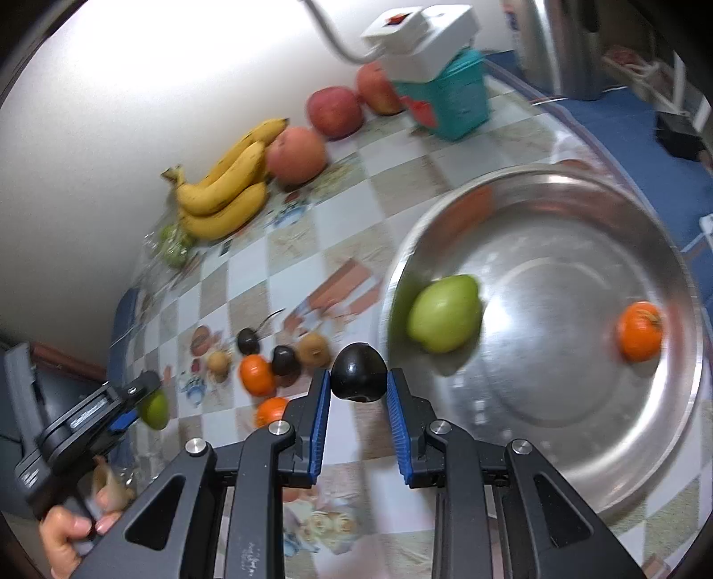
<question>Please tell me the depth of the surface at (149, 324) as seen from the camera.</question>
<answer>~41.0 centimeters</answer>
<question>distance from the surface at (306, 209) to the surface at (531, 396)?</question>
<answer>~27.6 centimeters</answer>
<question>Next, the distance between the surface at (585, 288) and the surface at (180, 393).</question>
<answer>~44.9 centimeters</answer>
<question>Depth estimate for the surface at (180, 393), please.</question>
<answer>~30.4 centimeters</answer>
<question>Of the surface at (531, 396) and the surface at (153, 248), which is a longer way from the camera?</question>
<answer>the surface at (153, 248)</answer>
<question>Kindly provide the distance between the surface at (498, 415) and the surface at (149, 324).</question>
<answer>~55.0 centimeters</answer>
<question>What is the distance between the camera and the surface at (585, 288)?</question>
<answer>~13.9 centimeters</answer>
